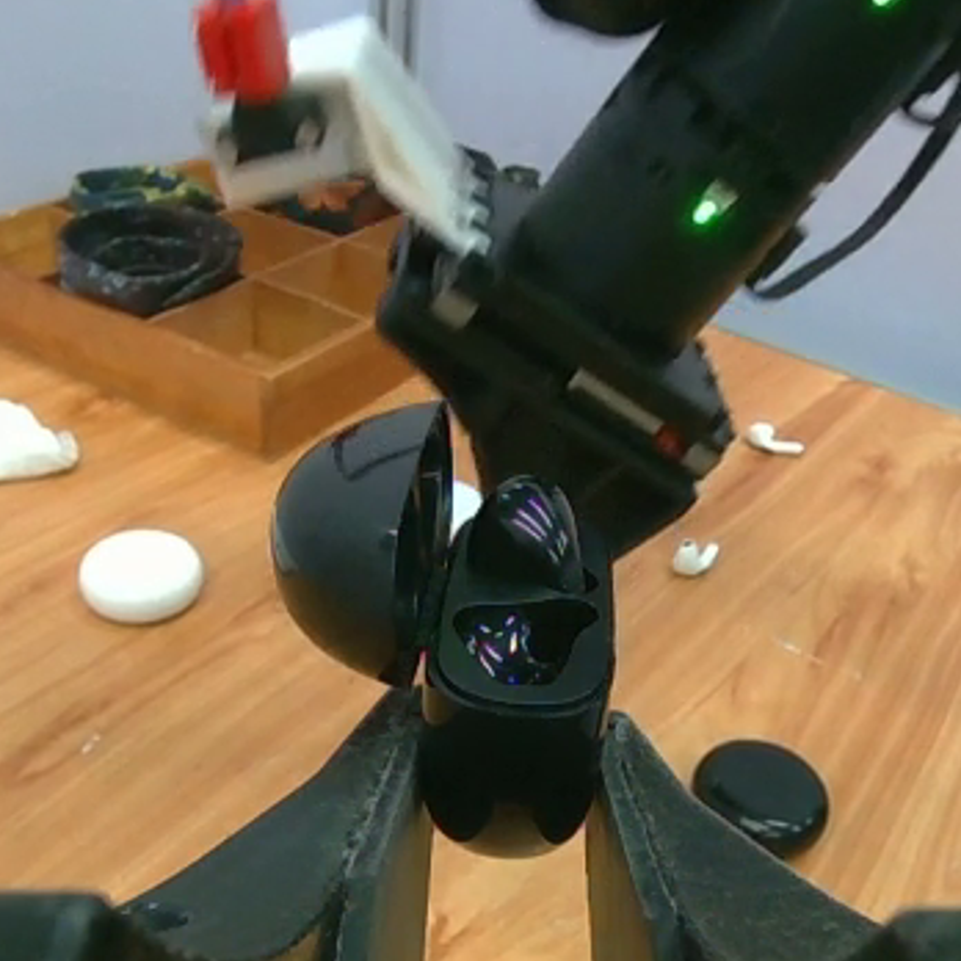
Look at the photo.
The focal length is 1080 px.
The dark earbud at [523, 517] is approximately 1.2 cm in width.
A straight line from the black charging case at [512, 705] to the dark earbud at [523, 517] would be 2.7 cm long.
